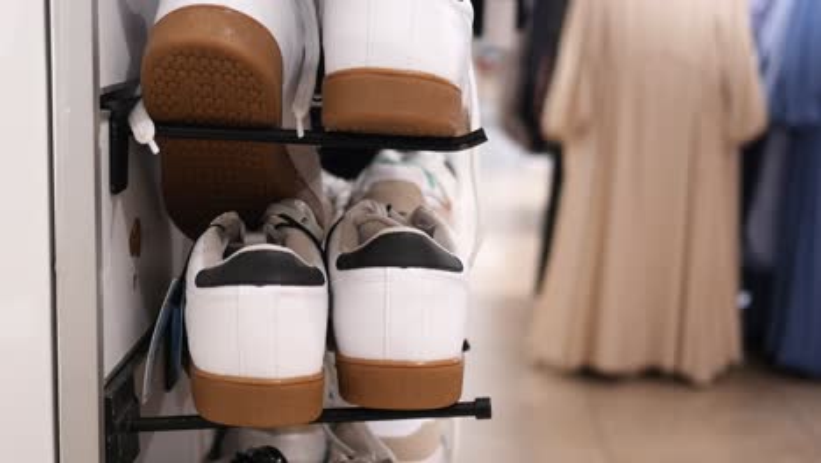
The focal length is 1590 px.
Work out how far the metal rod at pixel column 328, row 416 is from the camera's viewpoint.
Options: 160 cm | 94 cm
94 cm
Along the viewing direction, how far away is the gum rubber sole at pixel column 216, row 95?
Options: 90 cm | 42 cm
90 cm
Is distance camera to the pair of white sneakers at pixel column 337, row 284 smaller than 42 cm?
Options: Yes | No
No
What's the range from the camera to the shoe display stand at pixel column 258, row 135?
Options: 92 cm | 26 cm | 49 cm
92 cm
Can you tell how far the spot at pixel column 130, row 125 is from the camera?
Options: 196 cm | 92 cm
92 cm
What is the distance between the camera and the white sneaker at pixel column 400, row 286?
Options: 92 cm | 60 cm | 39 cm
92 cm
